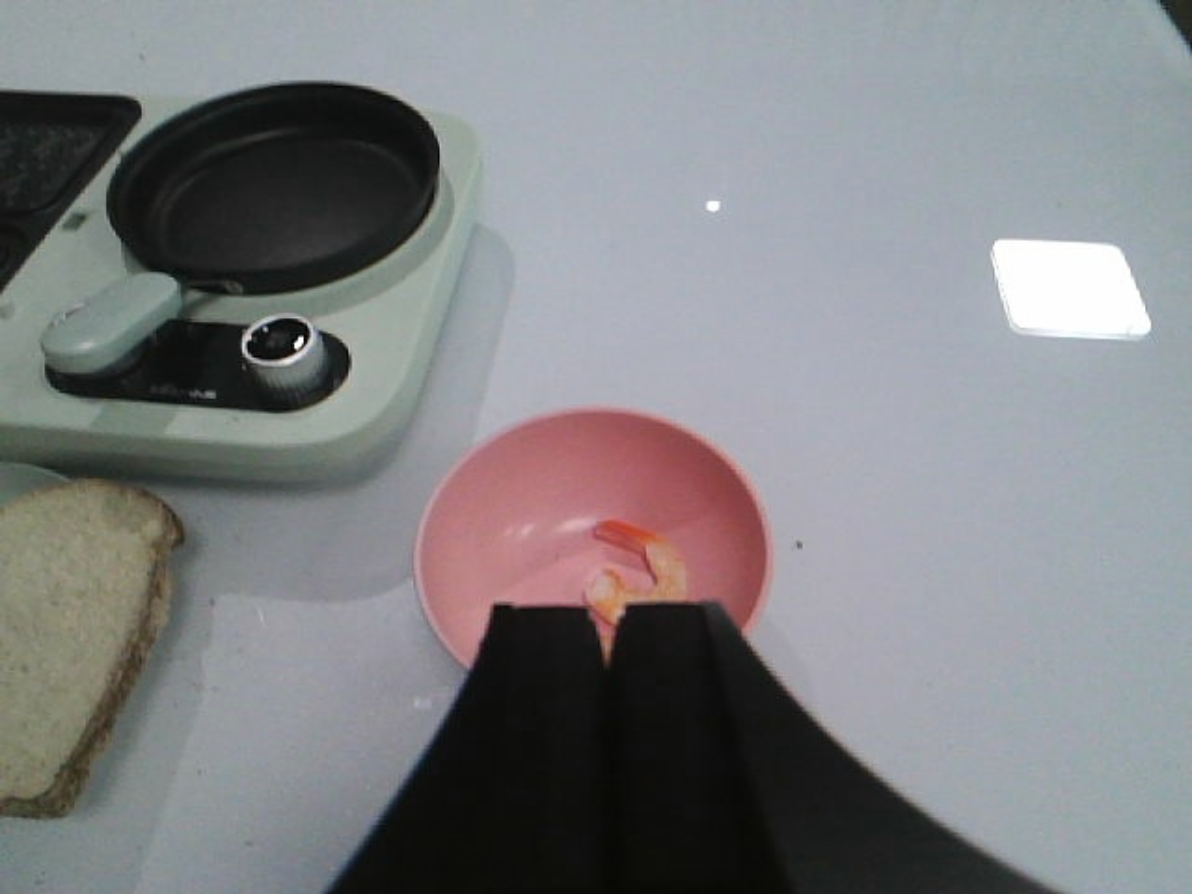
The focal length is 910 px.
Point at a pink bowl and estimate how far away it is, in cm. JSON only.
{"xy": [507, 526], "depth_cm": 38.6}
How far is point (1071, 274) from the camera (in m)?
0.518
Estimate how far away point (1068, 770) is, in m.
0.341
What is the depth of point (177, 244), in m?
0.468
